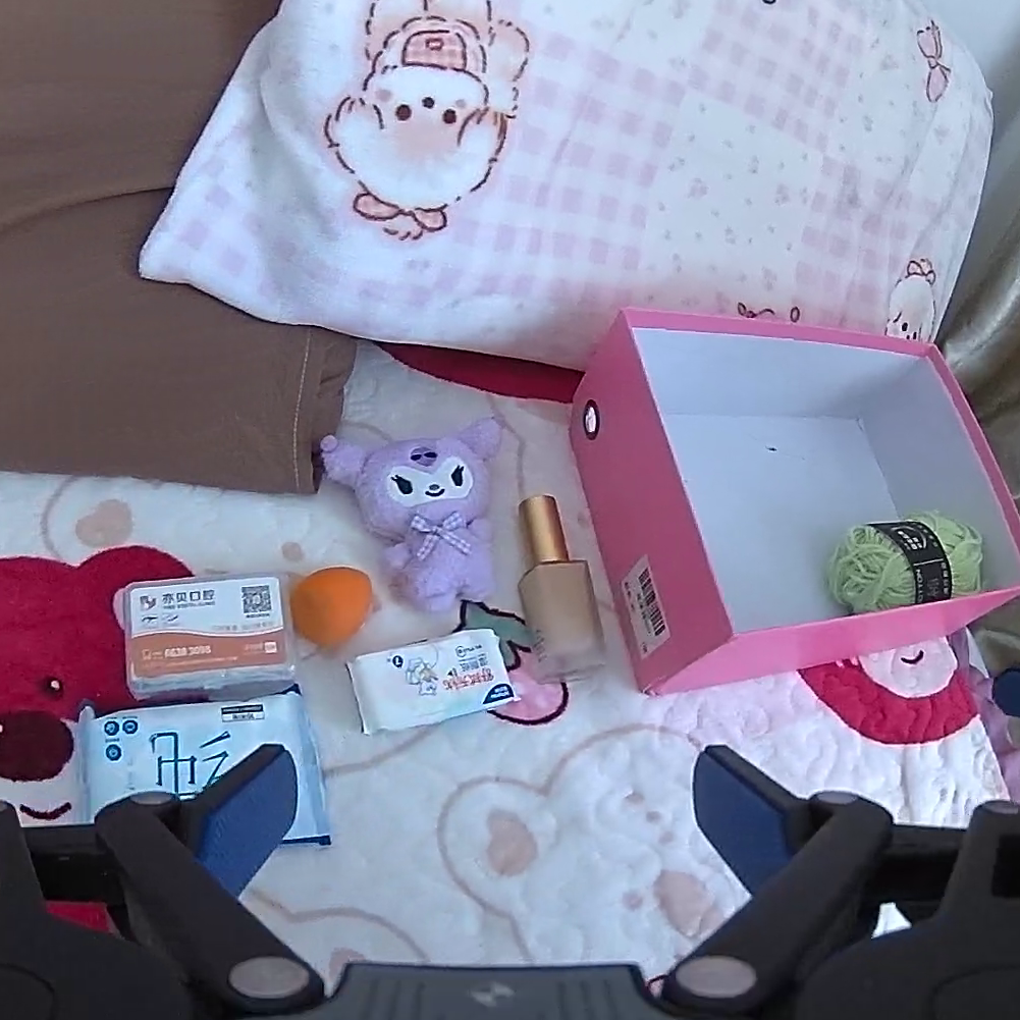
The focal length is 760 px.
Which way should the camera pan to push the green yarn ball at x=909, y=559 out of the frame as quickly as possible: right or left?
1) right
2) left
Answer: 2)
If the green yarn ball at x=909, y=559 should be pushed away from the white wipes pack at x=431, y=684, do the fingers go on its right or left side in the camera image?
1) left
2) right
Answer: 1)
